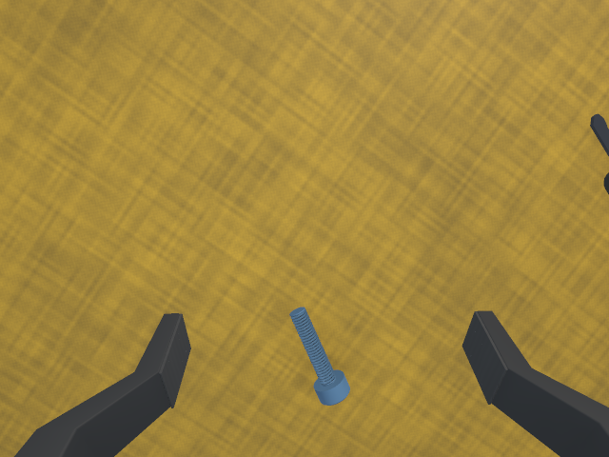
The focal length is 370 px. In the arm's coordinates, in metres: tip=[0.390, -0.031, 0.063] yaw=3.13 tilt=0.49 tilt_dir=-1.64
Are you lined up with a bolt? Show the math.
Bolt: pixel (328, 379)
Going straight down, the gripper lands at: (319, 298)
Gap right in the picture: about 0.003 m
Gap up in the picture: about -0.034 m
Picture right, in the arm's axes = (cos(yaw), sin(yaw)) = (cos(3.13), sin(3.13)) = (-1.000, 0.012)
Picture up, in the arm's axes = (-sin(yaw), cos(yaw)) = (-0.012, -1.000)
Move = gap right * picture right + gap up * picture up = 0.003 * (-1.000, 0.012) + (-0.034) * (-0.012, -1.000) = (-0.003, 0.034) m
Goal = tip + move = (0.390, -0.031) + (-0.003, 0.034) = (0.387, 0.003) m
Distance to move = sqrt((-0.003)^2 + 0.034^2) = 0.034 m
Lined up (within 0.02 m)? 0.034 >= 0.02, so no
